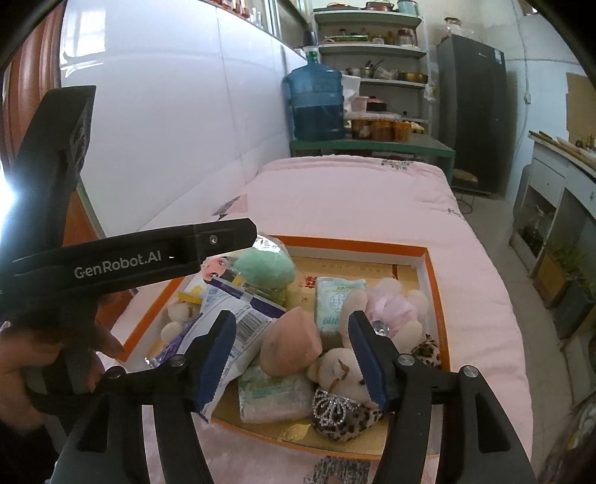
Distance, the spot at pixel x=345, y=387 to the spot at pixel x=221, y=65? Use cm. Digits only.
67
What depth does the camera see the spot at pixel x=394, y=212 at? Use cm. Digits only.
38
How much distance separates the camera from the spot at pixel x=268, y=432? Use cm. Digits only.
14
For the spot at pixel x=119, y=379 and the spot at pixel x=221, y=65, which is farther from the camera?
spot at pixel x=221, y=65
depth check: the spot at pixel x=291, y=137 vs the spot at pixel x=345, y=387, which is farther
spot at pixel x=291, y=137
